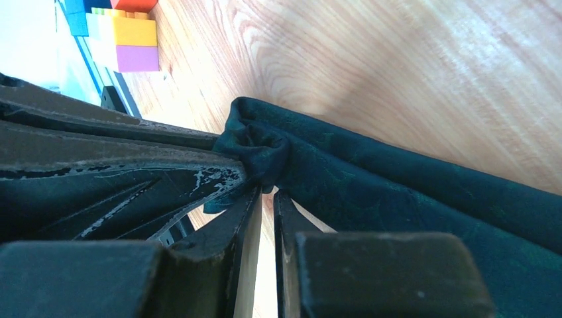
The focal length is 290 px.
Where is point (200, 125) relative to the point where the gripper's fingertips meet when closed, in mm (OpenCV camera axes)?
(-50, -41, 57)

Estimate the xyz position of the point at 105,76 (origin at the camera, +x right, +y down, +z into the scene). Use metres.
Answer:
(-0.207, -0.097, 0.338)

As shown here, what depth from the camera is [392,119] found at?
0.106 m

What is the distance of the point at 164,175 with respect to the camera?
0.331 ft

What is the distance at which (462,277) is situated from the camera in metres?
0.031

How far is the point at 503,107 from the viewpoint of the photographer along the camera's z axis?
82mm

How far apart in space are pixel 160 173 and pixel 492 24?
0.369 feet

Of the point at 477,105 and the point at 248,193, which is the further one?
the point at 248,193

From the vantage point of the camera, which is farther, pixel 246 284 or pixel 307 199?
pixel 307 199

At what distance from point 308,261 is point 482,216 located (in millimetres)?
84

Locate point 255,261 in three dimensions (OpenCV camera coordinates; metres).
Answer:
(-0.010, 0.048, 0.131)

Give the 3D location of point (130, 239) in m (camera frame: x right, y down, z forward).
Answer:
(-0.057, 0.032, 0.110)

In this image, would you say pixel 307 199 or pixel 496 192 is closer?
pixel 496 192

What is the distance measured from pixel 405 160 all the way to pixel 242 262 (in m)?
0.067

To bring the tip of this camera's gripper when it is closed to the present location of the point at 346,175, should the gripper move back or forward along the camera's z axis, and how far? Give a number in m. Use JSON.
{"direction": "back", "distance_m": 0.034}

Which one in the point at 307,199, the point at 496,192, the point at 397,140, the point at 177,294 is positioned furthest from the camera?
the point at 307,199

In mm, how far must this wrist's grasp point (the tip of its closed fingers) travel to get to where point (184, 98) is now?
111

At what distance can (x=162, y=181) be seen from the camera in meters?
0.102

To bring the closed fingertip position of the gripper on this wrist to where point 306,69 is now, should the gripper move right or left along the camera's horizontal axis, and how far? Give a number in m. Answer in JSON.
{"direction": "right", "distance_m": 0.019}

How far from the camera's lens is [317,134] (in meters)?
0.129

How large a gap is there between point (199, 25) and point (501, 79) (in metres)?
0.163

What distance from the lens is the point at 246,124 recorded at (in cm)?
14.3

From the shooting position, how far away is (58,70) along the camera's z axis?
521mm

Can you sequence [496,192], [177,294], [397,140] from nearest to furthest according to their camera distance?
1. [177,294]
2. [496,192]
3. [397,140]

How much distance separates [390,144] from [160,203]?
0.091 meters

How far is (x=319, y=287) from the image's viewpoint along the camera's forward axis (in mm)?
30

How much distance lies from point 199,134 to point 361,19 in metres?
0.076
